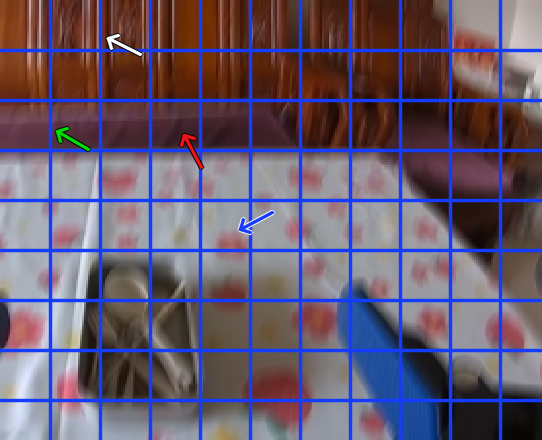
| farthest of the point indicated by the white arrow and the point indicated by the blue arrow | point indicated by the white arrow |
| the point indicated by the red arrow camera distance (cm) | 119 |
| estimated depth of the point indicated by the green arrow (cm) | 112 |
